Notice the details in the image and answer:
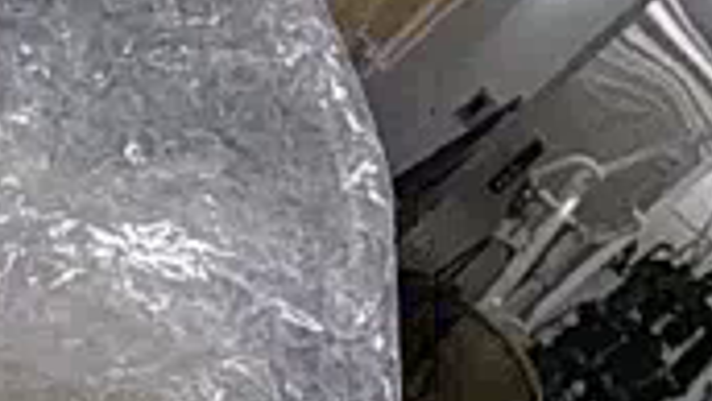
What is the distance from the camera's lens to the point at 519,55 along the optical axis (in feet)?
15.53

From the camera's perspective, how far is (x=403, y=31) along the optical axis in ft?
12.38

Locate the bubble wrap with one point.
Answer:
(142, 250)

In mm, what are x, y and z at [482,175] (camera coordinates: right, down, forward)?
(643, -119, 4821)

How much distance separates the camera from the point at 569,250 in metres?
3.84

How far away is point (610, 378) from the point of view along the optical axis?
3073 millimetres

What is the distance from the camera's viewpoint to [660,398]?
10.440 feet

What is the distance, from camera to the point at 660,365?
310.5cm

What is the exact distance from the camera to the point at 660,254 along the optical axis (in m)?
3.02

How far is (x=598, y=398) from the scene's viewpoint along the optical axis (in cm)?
312.3
